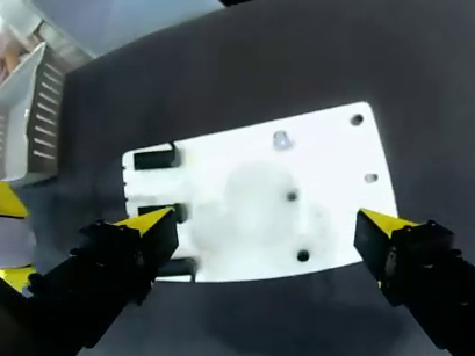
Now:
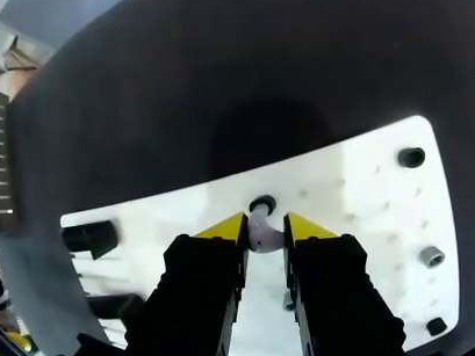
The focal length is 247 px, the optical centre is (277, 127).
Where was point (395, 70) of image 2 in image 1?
[354, 81]
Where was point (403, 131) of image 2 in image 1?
[354, 110]
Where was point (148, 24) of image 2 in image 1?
[217, 39]
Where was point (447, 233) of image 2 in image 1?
[380, 168]
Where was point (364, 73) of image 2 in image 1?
[337, 81]
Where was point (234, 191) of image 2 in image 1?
[264, 131]
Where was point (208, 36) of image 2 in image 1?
[256, 53]
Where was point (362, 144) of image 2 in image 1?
[332, 113]
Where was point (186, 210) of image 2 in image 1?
[229, 143]
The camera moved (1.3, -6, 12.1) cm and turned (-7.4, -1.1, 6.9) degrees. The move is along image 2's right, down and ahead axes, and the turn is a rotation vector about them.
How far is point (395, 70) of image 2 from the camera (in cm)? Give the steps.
In image 1: (354, 81)
Lens distortion: too large to triangulate
Depth by eye ≈ 12.5 cm
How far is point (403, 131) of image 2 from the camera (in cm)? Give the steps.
In image 1: (354, 110)
Lens distortion: too large to triangulate
Depth by eye ≈ 11.5 cm
